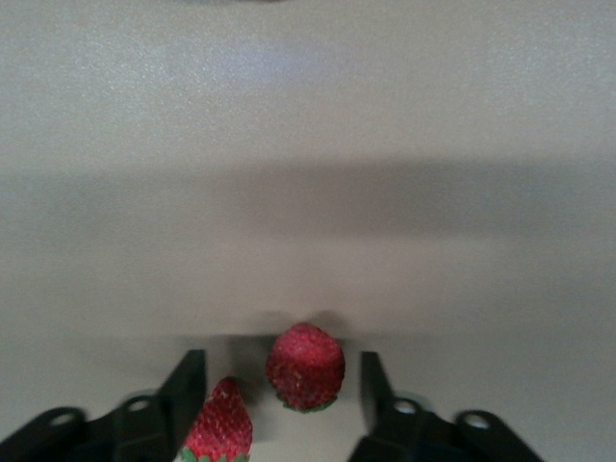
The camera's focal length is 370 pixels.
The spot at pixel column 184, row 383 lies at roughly 130 millimetres from the camera.
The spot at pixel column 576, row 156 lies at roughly 139 millimetres from the camera.
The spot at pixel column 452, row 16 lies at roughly 129 millimetres from the camera.
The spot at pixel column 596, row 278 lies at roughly 151 millimetres from the camera.
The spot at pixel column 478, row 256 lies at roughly 151 millimetres from the camera.
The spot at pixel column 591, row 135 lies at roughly 137 millimetres from the camera.
